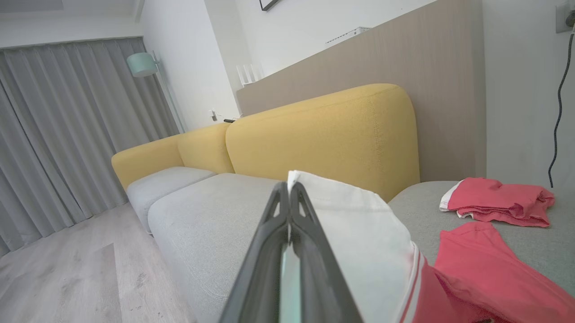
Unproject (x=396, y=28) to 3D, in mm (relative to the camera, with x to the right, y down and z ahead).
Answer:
(404, -531, 791)

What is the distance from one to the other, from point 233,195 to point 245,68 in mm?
1197

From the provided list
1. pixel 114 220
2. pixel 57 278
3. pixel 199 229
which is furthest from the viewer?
pixel 114 220

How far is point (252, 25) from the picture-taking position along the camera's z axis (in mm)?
1672

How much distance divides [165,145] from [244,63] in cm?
127.7

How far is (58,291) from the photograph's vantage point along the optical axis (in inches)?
48.18

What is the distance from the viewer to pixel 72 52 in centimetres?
242.8

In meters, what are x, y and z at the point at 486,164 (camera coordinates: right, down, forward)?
(0.876, -0.027, 0.933)

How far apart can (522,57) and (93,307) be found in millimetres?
2133

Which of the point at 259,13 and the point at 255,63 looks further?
the point at 255,63

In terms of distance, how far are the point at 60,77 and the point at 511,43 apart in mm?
3844

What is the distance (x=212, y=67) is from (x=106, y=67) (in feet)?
6.158

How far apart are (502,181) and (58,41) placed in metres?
4.090

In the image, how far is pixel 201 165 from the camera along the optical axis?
6.428 feet

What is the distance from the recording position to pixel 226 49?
1.681 meters

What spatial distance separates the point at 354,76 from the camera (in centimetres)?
98.0

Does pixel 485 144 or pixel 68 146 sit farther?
pixel 68 146

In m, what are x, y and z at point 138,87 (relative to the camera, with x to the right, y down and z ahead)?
(-1.996, -1.119, 2.875)

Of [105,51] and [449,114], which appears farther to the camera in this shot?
[105,51]

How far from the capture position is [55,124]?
7.786ft

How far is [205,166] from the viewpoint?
1893 mm

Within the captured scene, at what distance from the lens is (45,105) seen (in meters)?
2.306

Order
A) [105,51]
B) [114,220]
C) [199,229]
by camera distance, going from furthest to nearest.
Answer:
1. [105,51]
2. [114,220]
3. [199,229]
